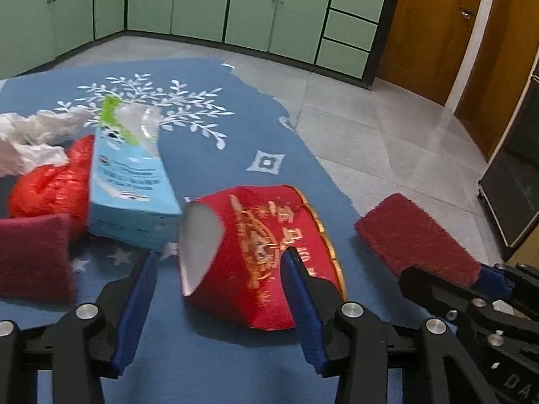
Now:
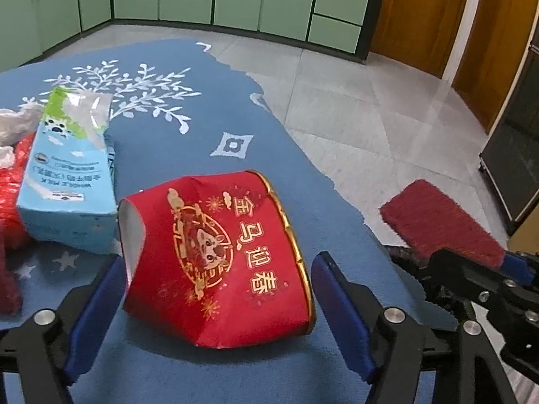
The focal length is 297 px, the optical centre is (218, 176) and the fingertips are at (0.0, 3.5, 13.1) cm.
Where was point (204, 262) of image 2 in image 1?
[256, 258]
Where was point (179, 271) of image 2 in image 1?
[242, 263]
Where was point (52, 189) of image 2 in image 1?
[119, 189]
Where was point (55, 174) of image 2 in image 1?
[119, 176]
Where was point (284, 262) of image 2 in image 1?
[320, 261]
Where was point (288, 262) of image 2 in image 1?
[324, 260]
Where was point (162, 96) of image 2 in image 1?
[197, 113]
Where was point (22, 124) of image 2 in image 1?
[66, 127]
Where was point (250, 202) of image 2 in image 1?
[291, 211]
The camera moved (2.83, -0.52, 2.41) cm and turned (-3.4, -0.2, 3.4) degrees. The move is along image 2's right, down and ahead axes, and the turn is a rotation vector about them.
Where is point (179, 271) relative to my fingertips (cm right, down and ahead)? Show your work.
Match in image 1: (242, 263)
Lens distortion: small
With the camera's turn undone = (242, 263) rotated by (3.4, 0.2, -3.4) degrees = (247, 243)
Parallax in x = 247 - 179 = 68 px
Pixels from centre = 247 - 218 = 29 px
Depth = (focal length * move right - pixels from centre * move ahead) / parallax = (297 * 2.83 - 29 * 2.41) / 68 = (840.51 - 69.89) / 68 = 770.62 / 68 = 11.3 cm
Right of the camera = (x - centre x) * depth / focal length = (179 - 218) * 11.3 / 297 = -1.5 cm
Down from the camera = (y - centre y) * depth / focal length = (271 - 176) * 11.3 / 297 = 3.6 cm
From the fingertips = (right, down, depth) - fingertips = (-1.5, 3.6, 11.3) - (0.0, 3.5, 13.1) = (-1.5, 0.1, -1.8) cm
Between the fingers? yes
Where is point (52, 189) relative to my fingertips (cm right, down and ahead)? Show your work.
Match in image 1: (119, 189)
Lens distortion: too large to triangulate
Depth by eye ≈ 12.6 cm
Right of the camera ≈ -8.0 cm
Down from the camera ≈ 0.6 cm
From the fingertips = (right, down, depth) - fingertips = (-8.0, 0.6, 12.6) - (0.0, 3.5, 13.1) = (-8.0, -2.9, -0.5) cm
Between the fingers? no
